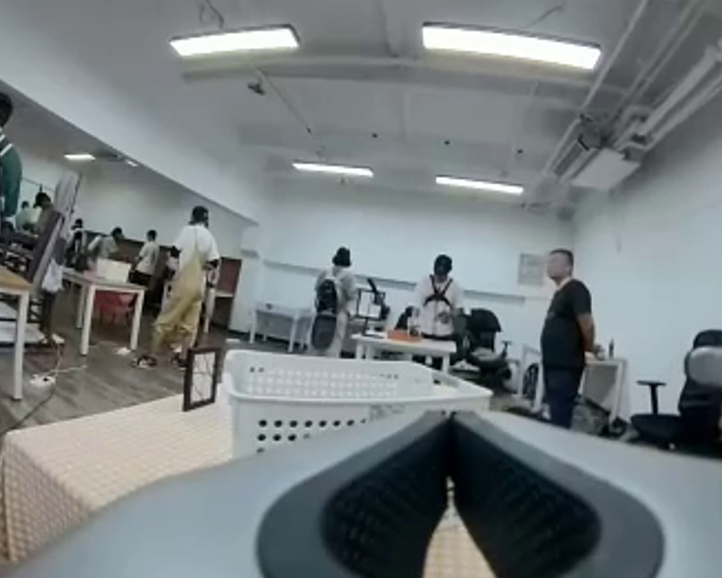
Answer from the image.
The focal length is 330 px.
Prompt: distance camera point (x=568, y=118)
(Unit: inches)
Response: 114.1in

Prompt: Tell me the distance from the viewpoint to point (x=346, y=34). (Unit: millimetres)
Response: 2730mm

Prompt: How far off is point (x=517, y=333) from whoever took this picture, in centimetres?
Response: 482.8cm

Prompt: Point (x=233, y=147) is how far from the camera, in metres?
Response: 4.878m

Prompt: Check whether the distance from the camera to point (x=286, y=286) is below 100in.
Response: no

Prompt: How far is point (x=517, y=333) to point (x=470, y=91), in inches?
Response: 143.5in

